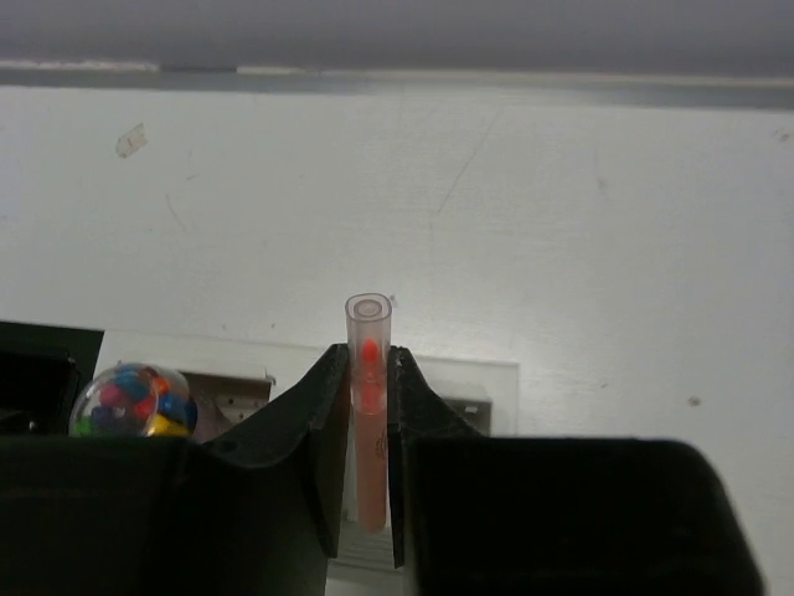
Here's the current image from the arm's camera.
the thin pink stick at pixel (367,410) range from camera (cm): 14.2
